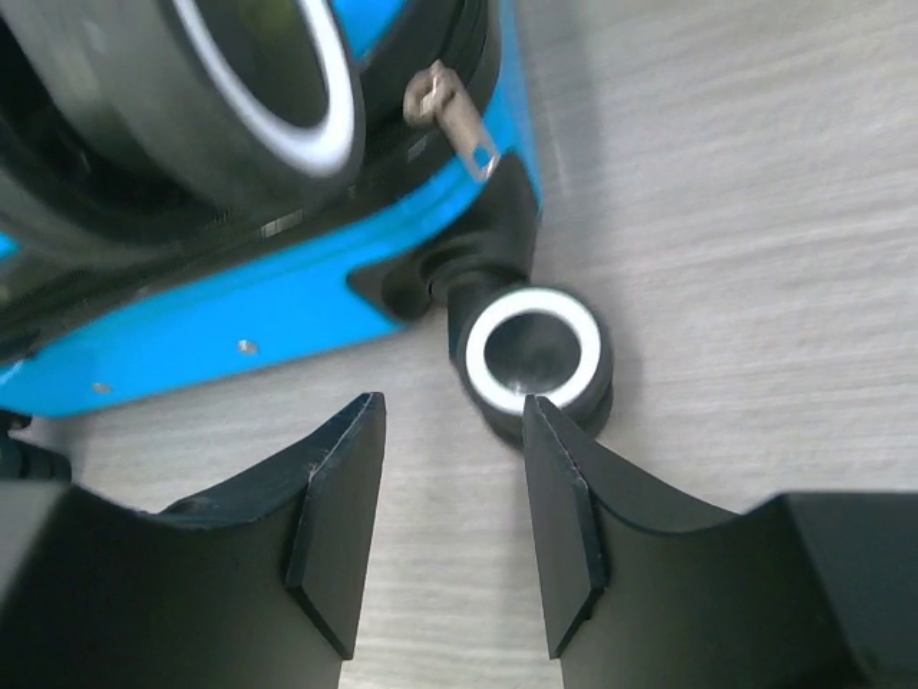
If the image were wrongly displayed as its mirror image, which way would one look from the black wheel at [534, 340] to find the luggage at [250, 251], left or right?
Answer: Right
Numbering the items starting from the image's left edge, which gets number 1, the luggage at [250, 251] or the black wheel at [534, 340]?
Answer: The luggage
